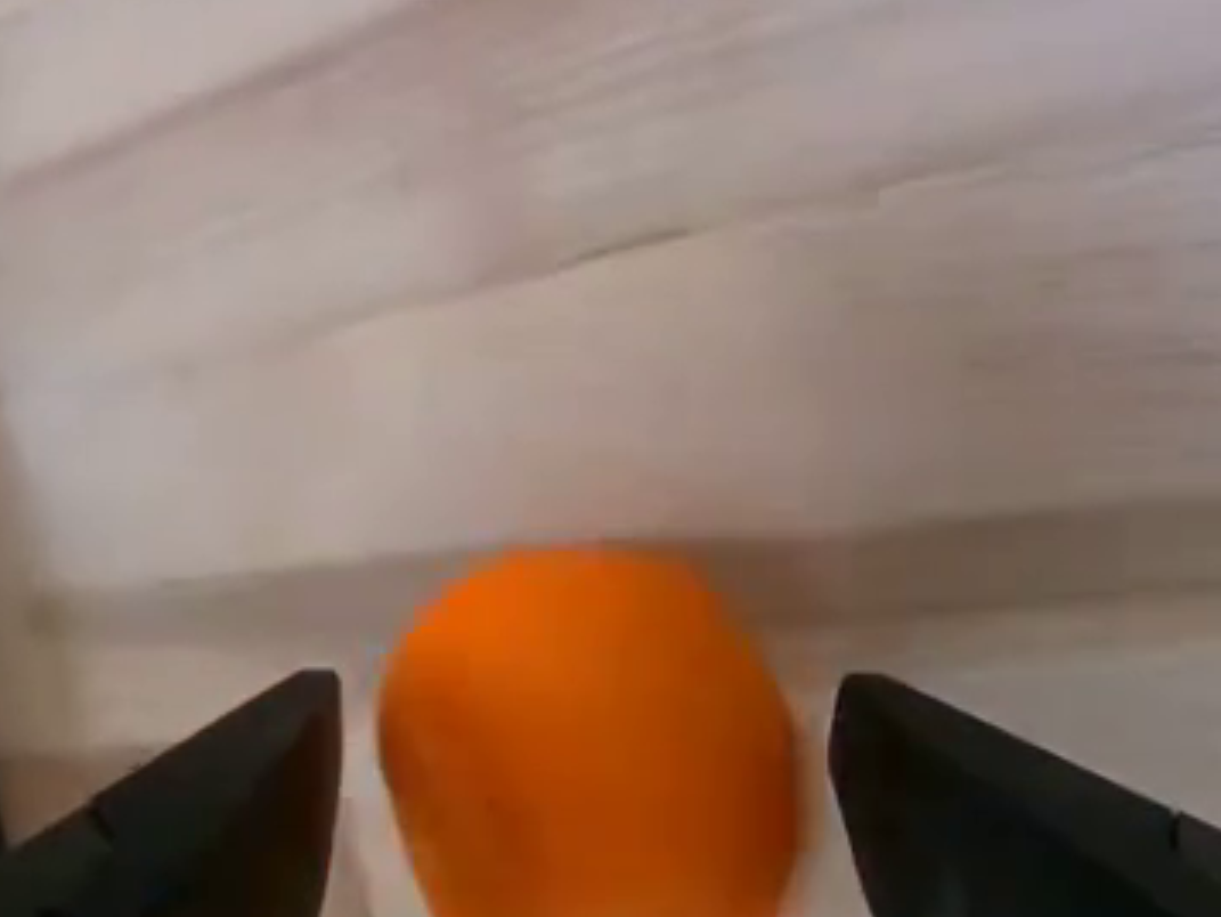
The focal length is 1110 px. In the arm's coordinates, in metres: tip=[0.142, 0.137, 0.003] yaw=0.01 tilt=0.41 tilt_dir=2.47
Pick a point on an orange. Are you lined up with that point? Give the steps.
Orange: at (593, 771)
Where the gripper would land: (580, 740)
Gap right in the picture ≈ 0.004 m
Gap up in the picture ≈ 0.001 m
Picture right, in the arm's axes = (cos(yaw), sin(yaw)) = (cos(0.01), sin(0.01)) = (1.000, 0.010)
Picture up, in the arm's axes = (-sin(yaw), cos(yaw)) = (-0.010, 1.000)
Move = gap right · picture right + gap up · picture up = 0.004 · (1.000, 0.010) + 0.001 · (-0.010, 1.000) = (0.004, 0.001) m
New position = tip + move = (0.142, 0.137) + (0.004, 0.001) = (0.146, 0.138) m
Distance to move = √(0.004² + 0.001²) = 0.004 m
Lined up (within 0.02 m)? 0.004 < 0.02, so yes
